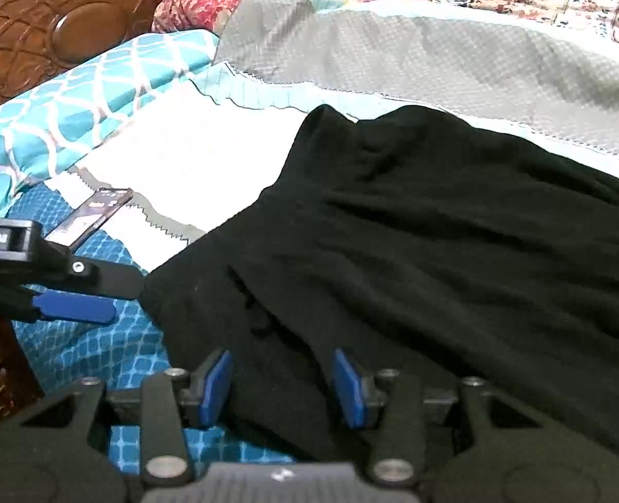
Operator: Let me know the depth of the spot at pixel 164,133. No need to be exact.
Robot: ~54 centimeters.
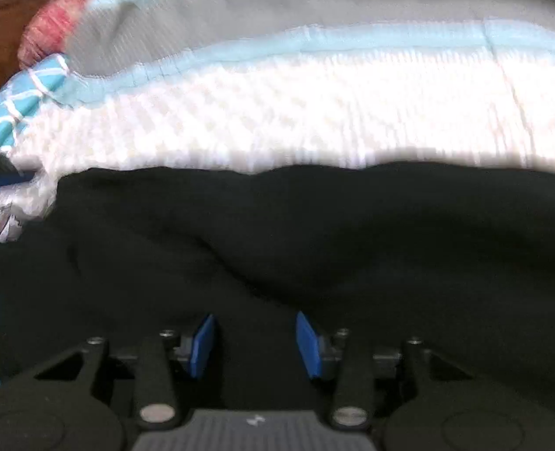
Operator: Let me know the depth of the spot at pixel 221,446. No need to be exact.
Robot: ~5 centimeters.
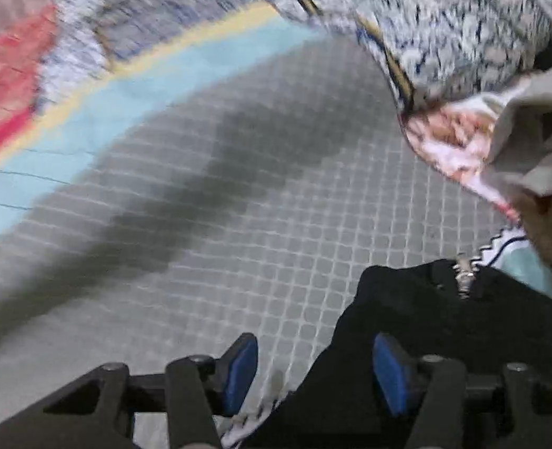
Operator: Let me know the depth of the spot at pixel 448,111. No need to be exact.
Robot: ~27 centimeters.
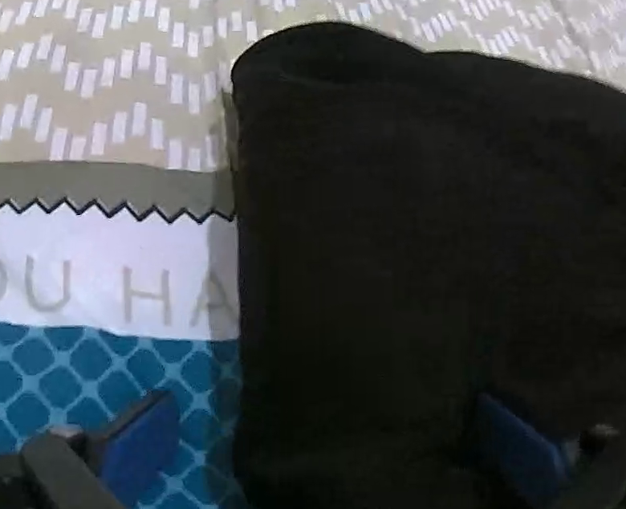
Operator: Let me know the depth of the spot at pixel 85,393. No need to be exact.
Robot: ~14 centimeters.
